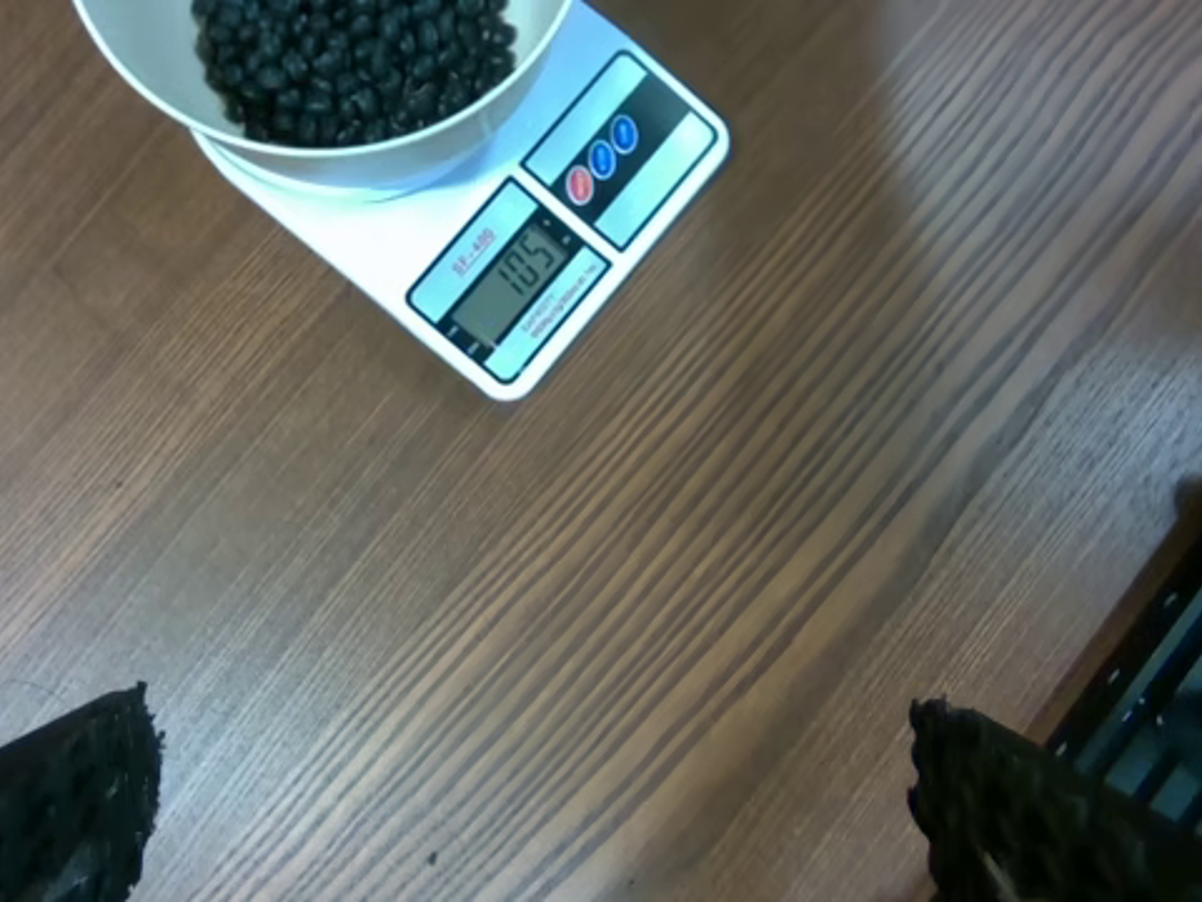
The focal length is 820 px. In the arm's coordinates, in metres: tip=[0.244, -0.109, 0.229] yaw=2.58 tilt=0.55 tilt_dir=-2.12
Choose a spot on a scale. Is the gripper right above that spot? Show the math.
Scale: pixel (492, 254)
Going straight down, the gripper lands at: (556, 592)
Gap right in the picture ≈ -0.027 m
Gap up in the picture ≈ 0.135 m
Picture right, in the arm's axes = (cos(yaw), sin(yaw)) = (cos(2.58), sin(2.58)) = (-0.846, 0.533)
Picture up, in the arm's axes = (-sin(yaw), cos(yaw)) = (-0.533, -0.846)
Move = gap right · picture right + gap up · picture up = -0.027 · (-0.846, 0.533) + 0.135 · (-0.533, -0.846) = (-0.049, -0.129) m
New position = tip + move = (0.244, -0.109) + (-0.049, -0.129) = (0.195, -0.238) m
Length of the move = √((-0.049)² + (-0.129)²) = 0.138 m
Lined up (within 0.02 m)? 0.138 ≥ 0.02, so no
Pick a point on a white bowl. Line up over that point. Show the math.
White bowl: pixel (441, 146)
Going straight down, the gripper lands at: (556, 592)
Gap right in the picture ≈ -0.040 m
Gap up in the picture ≈ 0.152 m
Picture right, in the arm's axes = (cos(yaw), sin(yaw)) = (cos(2.58), sin(2.58)) = (-0.846, 0.533)
Picture up, in the arm's axes = (-sin(yaw), cos(yaw)) = (-0.533, -0.846)
Move = gap right · picture right + gap up · picture up = -0.040 · (-0.846, 0.533) + 0.152 · (-0.533, -0.846) = (-0.047, -0.150) m
New position = tip + move = (0.244, -0.109) + (-0.047, -0.150) = (0.197, -0.259) m
Length of the move = √((-0.047)² + (-0.150)²) = 0.157 m
Lined up to begin with (within 0.02 m)? 0.157 ≥ 0.02, so no
